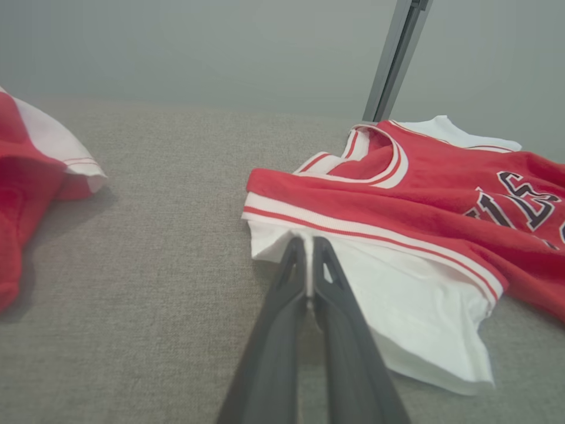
Please identify which of pixel column 472, row 261 and pixel column 195, row 100 is nearest the camera. pixel column 472, row 261
how far is it pixel column 547, row 249 to the white sleeve at column 408, row 306
(Unit: millimeters) Digits only. 97
Roughly how far is pixel column 281, row 161 from pixel column 195, row 100 in the actual scene? (Unit: millimeters) Digits only. 417
the depth at the white sleeve at column 408, row 306? (Unit: millimeters) Digits only. 136
Quick check: how far is pixel column 467, row 333 from pixel column 451, row 314? (Unit: millimeters) Digits only. 11
Estimate the extra distance from the camera to pixel column 281, row 161 compared with pixel column 547, row 249. (Unit: millimeters) Digits only. 95
Could you check which is nearer to the camera, pixel column 467, row 333 or pixel column 379, row 187? pixel column 467, row 333
From where this photo was taken, how far away is pixel column 451, row 314? (Unit: millimeters) Digits only. 135
